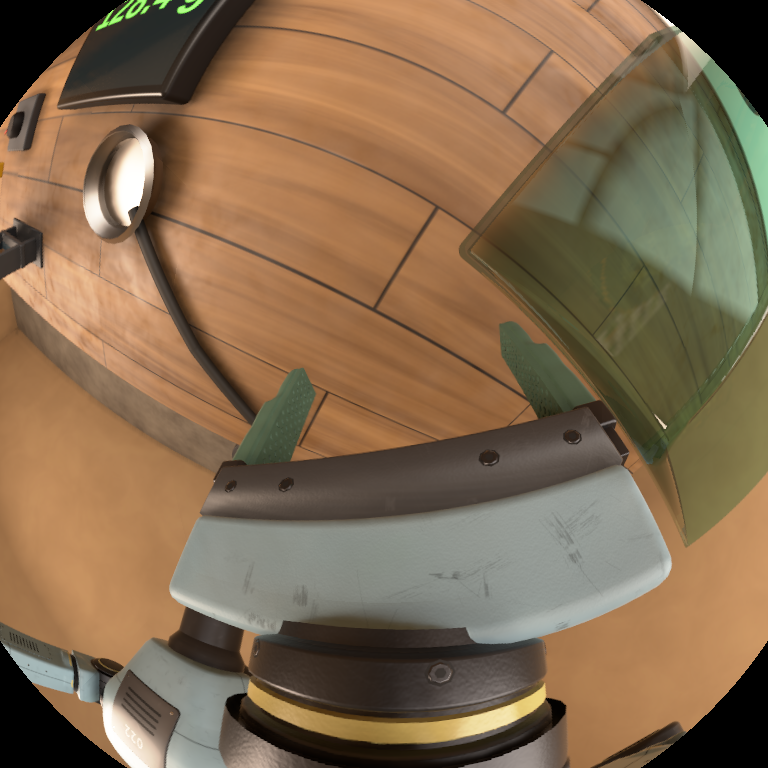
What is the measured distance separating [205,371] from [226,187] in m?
0.166

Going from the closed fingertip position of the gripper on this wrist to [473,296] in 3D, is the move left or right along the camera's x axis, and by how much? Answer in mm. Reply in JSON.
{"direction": "right", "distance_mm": 58}

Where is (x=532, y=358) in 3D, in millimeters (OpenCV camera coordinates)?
(61, -10, 103)

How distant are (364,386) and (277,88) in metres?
0.257

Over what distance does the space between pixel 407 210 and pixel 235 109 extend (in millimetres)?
156

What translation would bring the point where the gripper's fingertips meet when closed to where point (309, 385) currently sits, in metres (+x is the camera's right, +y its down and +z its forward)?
(-0.053, 0.014, 0.007)

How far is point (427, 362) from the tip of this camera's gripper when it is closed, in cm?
8.3

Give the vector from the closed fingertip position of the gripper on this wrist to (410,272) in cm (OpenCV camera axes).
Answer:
(0.9, -6.6, 3.5)

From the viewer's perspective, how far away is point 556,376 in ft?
0.289

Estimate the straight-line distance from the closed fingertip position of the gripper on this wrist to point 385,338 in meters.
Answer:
0.071

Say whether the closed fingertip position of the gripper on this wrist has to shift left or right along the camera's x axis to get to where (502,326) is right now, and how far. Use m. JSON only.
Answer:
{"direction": "right", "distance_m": 0.051}

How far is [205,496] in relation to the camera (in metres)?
1.542

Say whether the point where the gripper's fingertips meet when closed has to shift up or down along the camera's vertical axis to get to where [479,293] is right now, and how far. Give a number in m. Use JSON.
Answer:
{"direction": "up", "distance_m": 0.055}

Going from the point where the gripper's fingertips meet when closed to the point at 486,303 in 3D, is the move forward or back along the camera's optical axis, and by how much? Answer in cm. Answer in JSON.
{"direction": "forward", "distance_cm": 4.5}

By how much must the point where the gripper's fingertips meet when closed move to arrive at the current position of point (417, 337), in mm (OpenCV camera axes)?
(17, -24, 65)

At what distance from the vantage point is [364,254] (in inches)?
7.10

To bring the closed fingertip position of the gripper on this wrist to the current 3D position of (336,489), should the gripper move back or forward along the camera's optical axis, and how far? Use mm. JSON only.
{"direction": "back", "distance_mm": 91}

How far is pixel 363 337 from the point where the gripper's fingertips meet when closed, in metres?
0.076

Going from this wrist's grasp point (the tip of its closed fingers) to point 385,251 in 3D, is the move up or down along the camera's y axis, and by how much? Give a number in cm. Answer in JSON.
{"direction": "up", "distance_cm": 7.9}

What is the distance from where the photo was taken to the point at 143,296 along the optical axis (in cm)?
19.4
